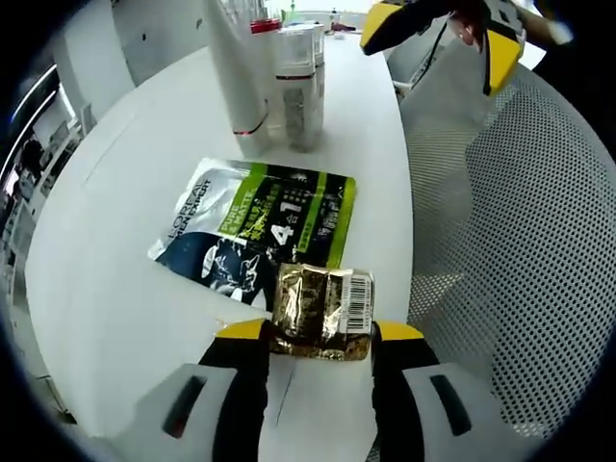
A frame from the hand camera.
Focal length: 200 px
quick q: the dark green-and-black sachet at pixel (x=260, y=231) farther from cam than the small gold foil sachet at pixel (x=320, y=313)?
yes

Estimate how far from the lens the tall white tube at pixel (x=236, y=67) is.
It's about 11cm away.

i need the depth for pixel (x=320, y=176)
17cm or so.

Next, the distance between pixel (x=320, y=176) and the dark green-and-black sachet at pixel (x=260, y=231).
The distance is about 7cm.

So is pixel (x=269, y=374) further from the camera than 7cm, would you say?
yes

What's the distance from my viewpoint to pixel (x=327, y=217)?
Maybe 16cm.

